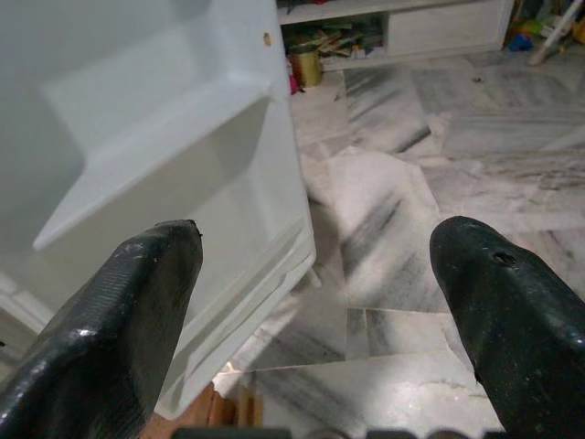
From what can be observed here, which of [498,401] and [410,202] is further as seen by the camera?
[410,202]

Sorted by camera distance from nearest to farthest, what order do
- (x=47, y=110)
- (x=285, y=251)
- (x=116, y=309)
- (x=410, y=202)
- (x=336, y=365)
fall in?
(x=116, y=309), (x=47, y=110), (x=285, y=251), (x=336, y=365), (x=410, y=202)

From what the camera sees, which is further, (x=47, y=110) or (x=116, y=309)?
(x=47, y=110)

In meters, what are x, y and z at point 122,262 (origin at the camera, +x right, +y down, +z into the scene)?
(-0.032, 0.008, 0.069)

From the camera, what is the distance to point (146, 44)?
1.294 feet

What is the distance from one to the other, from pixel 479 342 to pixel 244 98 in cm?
41.1

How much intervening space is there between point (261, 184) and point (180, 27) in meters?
0.237

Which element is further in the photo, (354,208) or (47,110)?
(354,208)

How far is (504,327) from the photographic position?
0.071 metres

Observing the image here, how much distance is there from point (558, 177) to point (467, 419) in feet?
2.695

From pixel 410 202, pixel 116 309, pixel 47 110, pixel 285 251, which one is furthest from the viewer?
pixel 410 202

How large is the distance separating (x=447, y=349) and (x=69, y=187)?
78.0 centimetres

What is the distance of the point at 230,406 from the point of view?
0.742 meters

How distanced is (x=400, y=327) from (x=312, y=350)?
8.31 inches

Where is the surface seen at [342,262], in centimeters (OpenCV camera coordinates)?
(12.4, 12.1, 101.2)

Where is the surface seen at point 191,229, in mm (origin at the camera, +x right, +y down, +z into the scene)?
(-28, 3, 99)

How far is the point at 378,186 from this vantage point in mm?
1219

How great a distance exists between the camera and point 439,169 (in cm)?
124.3

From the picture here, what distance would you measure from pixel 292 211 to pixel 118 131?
274 millimetres

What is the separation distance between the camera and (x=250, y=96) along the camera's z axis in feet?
1.453

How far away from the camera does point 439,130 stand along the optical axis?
1409 mm

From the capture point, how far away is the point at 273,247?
1.860 feet

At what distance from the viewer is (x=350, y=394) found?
77.2 cm
